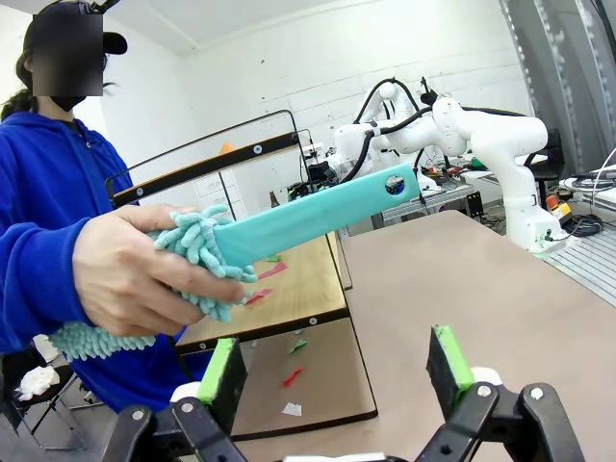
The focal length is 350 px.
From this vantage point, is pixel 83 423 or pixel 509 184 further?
pixel 83 423

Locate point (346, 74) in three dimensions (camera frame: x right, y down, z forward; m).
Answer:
(0.368, -1.674, 3.327)

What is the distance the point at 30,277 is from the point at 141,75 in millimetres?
2725

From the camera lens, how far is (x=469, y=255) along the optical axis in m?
0.74

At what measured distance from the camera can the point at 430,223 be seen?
3.413 feet

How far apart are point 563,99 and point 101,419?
4.72 meters

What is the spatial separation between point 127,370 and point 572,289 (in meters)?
0.77

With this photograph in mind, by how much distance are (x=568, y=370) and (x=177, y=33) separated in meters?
3.53

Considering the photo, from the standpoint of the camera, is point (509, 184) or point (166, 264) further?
point (509, 184)

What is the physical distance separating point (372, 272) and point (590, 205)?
960mm

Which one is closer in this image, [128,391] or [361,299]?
[128,391]

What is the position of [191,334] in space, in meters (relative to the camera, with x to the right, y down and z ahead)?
(-0.141, 0.114, 0.384)

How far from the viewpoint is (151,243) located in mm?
208

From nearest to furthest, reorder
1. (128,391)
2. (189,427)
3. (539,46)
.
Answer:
(189,427), (128,391), (539,46)

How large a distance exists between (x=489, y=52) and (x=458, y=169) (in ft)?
6.88

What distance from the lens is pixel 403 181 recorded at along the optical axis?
0.23 meters

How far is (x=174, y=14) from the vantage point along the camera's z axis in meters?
2.42

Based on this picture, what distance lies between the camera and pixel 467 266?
69.5 centimetres

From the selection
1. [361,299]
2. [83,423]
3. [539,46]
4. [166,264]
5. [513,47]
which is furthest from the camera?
[513,47]

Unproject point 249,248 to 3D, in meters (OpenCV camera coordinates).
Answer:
(-0.040, 0.007, 0.225)

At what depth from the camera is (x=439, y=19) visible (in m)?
3.13

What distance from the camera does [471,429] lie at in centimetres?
7.6

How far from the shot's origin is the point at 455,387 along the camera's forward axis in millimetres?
98
